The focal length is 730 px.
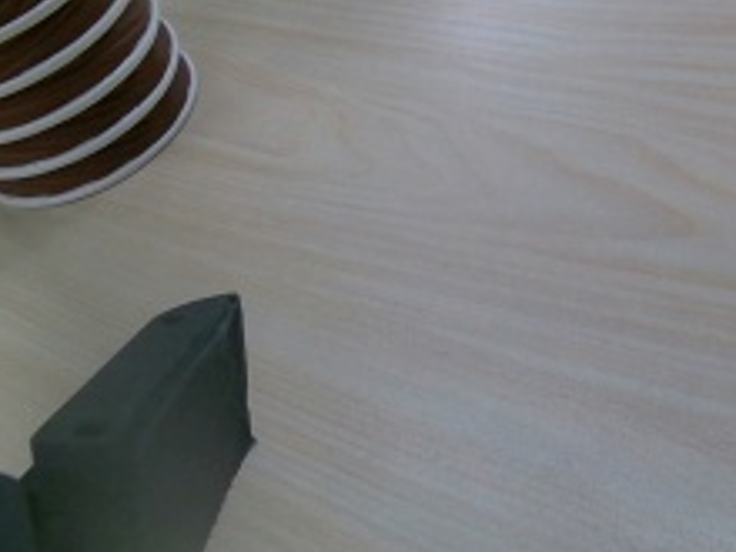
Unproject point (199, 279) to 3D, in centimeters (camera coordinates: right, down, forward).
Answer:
(-4.9, 0.1, 21.7)

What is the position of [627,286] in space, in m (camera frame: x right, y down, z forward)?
(0.064, 0.003, 0.174)

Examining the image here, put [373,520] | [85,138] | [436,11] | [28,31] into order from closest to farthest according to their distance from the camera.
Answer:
[373,520] < [28,31] < [85,138] < [436,11]

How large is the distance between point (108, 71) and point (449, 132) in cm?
10.8

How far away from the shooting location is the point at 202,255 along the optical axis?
223 mm

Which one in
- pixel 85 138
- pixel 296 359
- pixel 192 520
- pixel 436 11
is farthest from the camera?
pixel 436 11

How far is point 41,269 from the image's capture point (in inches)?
9.44

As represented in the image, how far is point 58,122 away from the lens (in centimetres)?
23.4

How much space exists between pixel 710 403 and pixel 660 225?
0.168 feet

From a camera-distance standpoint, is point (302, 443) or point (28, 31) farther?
point (28, 31)

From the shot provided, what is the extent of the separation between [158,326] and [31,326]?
0.153m

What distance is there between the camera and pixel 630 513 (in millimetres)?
142

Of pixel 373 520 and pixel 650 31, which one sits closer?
pixel 373 520

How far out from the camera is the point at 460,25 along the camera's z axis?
258mm

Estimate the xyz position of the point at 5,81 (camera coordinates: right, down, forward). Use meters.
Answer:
(-0.105, -0.056, 0.222)

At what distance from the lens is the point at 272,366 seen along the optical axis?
19.1 cm

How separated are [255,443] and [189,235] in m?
0.079

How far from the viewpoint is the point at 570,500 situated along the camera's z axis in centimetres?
14.7

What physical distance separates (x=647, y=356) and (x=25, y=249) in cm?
19.8

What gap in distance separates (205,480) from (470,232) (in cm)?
12.7

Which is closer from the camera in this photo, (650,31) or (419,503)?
(419,503)

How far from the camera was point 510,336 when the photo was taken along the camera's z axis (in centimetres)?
17.5

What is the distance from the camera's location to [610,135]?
20.6 centimetres
